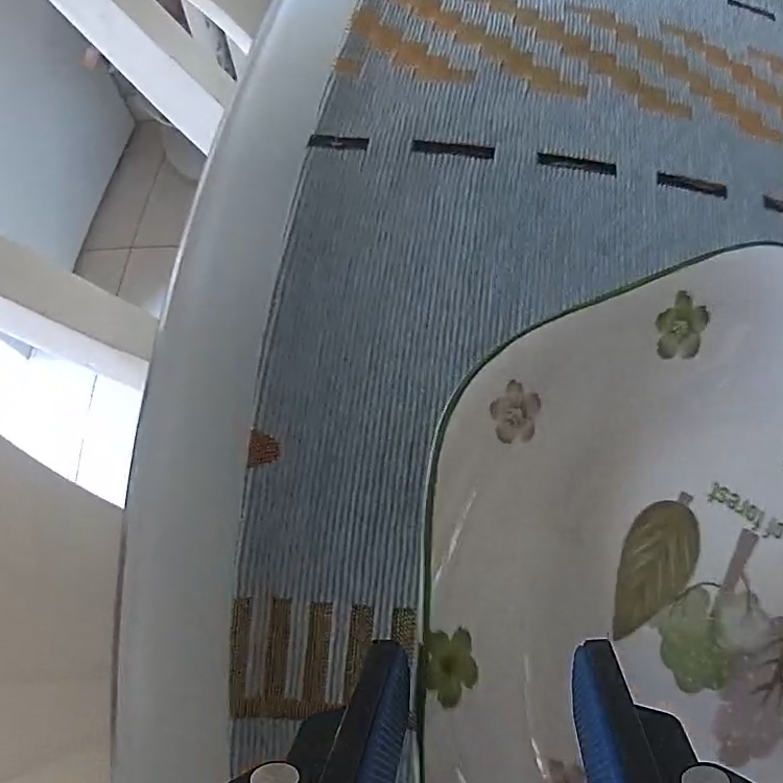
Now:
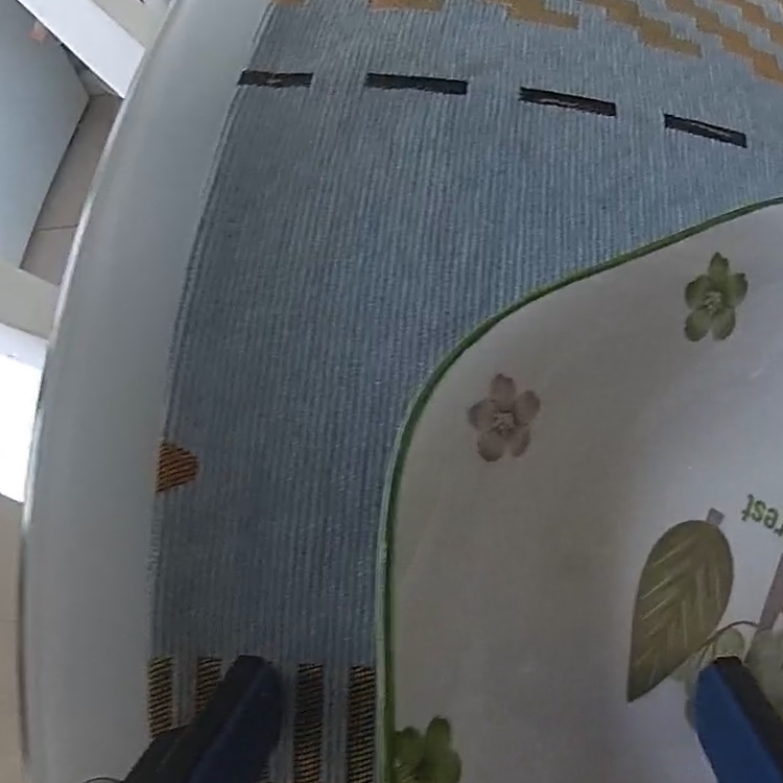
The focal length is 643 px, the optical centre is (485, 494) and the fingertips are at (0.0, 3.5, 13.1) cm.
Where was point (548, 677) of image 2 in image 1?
[549, 617]
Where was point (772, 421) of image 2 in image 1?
[733, 423]
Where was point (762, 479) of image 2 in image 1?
[726, 469]
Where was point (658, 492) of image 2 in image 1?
[638, 476]
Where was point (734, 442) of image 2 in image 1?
[702, 439]
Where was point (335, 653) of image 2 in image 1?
[383, 597]
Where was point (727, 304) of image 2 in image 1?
[692, 330]
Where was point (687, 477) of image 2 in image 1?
[662, 465]
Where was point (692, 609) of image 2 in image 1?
[666, 570]
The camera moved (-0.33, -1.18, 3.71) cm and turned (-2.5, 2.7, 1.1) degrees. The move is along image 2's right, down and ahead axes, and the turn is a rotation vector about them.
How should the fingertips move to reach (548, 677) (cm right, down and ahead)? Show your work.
In image 1: (549, 617)
Lens distortion: small
With the camera's turn undone = (549, 617) rotated by (2.5, -2.7, -1.1) degrees = (520, 587)
Shift in y = 587 − 677 = -90 px
Pixels from centre = 587 − 494 = 93 px
Depth = (focal length × move down − pixels from centre × move ahead) ÷ shift = (643 × (-1.18) − 93 × 3.71) ÷ (-90) = (-758.74 − 345.03) ÷ (-90) = -1103.77 ÷ (-90) = 12.3 cm
Right of the camera = (x − centre x) × depth ÷ focal length = (548 − 485) × 12.3 ÷ 643 = 1.2 cm
Down from the camera = (y − centre y) × depth ÷ focal length = (677 − 494) × 12.3 ÷ 643 = 3.5 cm
From the fingertips = (right, down, depth) − fingertips = (1.2, 3.5, 12.3) − (0.0, 3.5, 13.1) = (1.2, 0.0, -0.8) cm
Is that point where the fingertips would close? yes
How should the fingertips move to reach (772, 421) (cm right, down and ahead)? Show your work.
In image 1: (733, 423)
Lens distortion: large, but it has little effect on this depth
With the camera's turn undone = (733, 423) rotated by (2.5, -2.7, -1.1) degrees = (698, 391)
Shift in x = 698 − 772 = -74 px
Pixels from centre = 698 − 485 = 213 px
Depth = (focal length × move right − pixels from centre × move ahead) ÷ shift = (643 × (-0.33) − 213 × 3.71) ÷ (-74) = (-212.19 − 790.23) ÷ (-74) = -1002.42 ÷ (-74) = 13.5 cm
Right of the camera ≈ 6.5 cm
Down from the camera ≈ -1.7 cm
From the fingertips = (right, down, depth) − fingertips = (6.5, -1.7, 13.5) − (0.0, 3.5, 13.1) = (6.5, -5.2, 0.4) cm
Is that point where the fingertips would close? no
